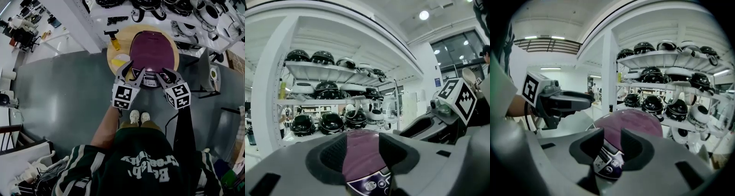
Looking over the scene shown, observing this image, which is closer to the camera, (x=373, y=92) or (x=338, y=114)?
(x=338, y=114)

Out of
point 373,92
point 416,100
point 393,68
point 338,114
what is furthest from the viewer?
point 416,100

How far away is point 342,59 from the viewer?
2.844 ft

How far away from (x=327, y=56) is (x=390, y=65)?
271.6 centimetres

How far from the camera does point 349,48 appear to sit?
65.47 inches

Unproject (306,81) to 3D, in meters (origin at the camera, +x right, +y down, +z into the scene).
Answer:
(-1.068, -0.297, 0.971)

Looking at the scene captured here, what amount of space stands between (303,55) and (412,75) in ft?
15.724

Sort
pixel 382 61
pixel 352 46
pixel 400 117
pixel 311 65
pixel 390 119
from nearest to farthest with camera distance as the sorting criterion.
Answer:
pixel 311 65 → pixel 390 119 → pixel 352 46 → pixel 382 61 → pixel 400 117

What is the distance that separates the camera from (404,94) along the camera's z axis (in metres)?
4.187

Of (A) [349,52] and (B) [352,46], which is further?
(A) [349,52]

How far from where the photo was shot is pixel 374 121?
1140 millimetres

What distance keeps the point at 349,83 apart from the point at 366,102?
0.761 meters

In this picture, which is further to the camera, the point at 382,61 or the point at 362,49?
the point at 382,61

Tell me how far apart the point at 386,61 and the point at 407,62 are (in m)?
0.751

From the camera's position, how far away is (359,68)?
102.0 centimetres

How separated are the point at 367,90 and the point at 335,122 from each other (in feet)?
2.253

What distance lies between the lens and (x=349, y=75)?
3.533ft

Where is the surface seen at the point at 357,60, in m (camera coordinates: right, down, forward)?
(-0.303, -1.202, 2.057)

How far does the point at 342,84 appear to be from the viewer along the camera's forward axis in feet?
4.554

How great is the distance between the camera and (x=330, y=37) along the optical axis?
1.187 metres

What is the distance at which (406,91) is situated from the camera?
428.8 centimetres

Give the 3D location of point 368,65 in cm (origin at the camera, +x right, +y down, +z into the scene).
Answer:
(1.6, -52.7, 107.3)

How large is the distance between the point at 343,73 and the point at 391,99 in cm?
102.2
